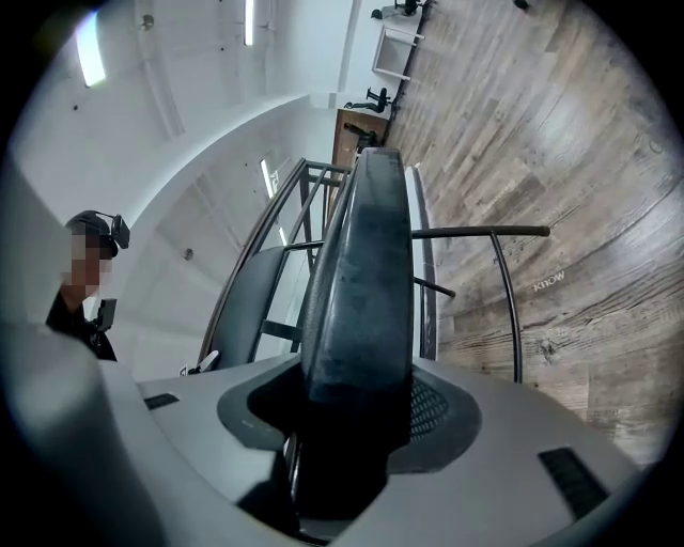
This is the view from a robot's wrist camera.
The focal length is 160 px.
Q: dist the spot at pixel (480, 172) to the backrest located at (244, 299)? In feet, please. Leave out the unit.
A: 3.4
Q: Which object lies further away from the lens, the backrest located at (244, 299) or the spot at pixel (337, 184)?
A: spot at pixel (337, 184)
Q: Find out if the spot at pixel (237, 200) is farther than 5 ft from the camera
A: Yes.
